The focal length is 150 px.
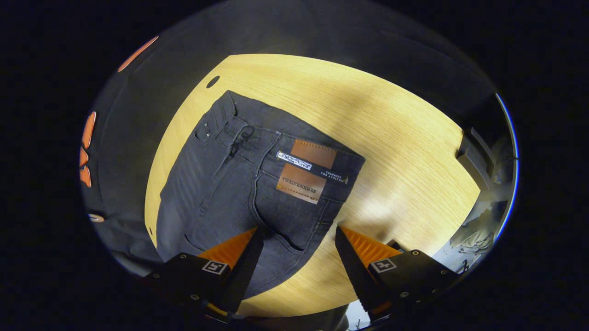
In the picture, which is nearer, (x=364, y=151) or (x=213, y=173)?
(x=364, y=151)

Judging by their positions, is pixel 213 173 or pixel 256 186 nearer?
pixel 256 186

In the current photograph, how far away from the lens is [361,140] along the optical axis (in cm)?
14.6

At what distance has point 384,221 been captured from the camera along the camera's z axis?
121 mm

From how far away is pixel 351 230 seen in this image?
4.77 inches

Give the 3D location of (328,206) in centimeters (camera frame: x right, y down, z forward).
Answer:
(3.2, 4.1, 13.6)

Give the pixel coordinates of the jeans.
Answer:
[230, 193]

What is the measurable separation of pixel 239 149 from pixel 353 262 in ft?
0.629

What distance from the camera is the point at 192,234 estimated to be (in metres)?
0.185

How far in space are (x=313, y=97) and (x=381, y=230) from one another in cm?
20.2

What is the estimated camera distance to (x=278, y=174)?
0.497 feet

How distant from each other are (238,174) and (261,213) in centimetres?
6.3

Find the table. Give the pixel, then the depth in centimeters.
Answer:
(391, 151), 13.2 centimeters

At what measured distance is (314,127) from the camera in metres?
0.165

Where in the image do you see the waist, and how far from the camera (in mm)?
(294, 151), 152 mm

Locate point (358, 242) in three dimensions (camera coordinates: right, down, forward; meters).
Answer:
(0.052, 0.068, 0.100)

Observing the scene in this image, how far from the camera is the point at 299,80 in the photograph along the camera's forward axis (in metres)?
0.196

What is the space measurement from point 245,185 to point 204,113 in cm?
26.1

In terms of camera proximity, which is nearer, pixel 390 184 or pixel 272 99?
pixel 390 184

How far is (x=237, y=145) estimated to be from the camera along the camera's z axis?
19.1cm
